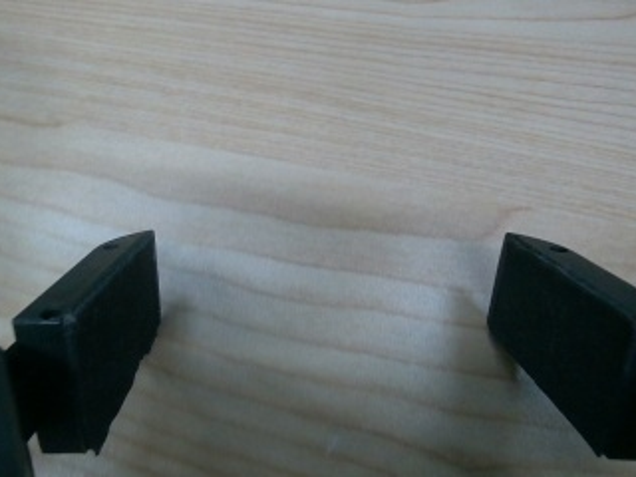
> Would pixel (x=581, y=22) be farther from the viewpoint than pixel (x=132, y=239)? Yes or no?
Yes
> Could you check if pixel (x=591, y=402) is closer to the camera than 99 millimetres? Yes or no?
Yes
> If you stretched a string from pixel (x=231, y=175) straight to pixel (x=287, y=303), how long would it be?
Around 41 millimetres
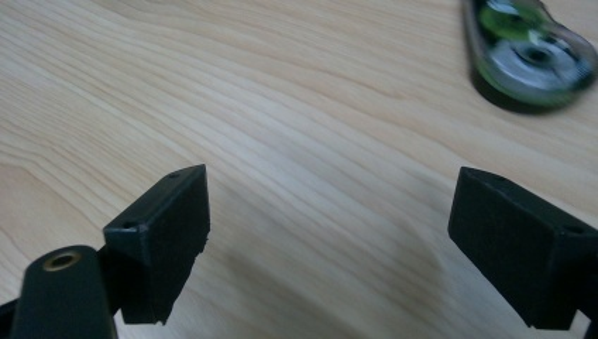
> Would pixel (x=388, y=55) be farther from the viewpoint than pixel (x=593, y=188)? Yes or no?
Yes
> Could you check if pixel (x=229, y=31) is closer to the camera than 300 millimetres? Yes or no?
Yes
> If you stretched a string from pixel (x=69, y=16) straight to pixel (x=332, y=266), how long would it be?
Around 216 millimetres
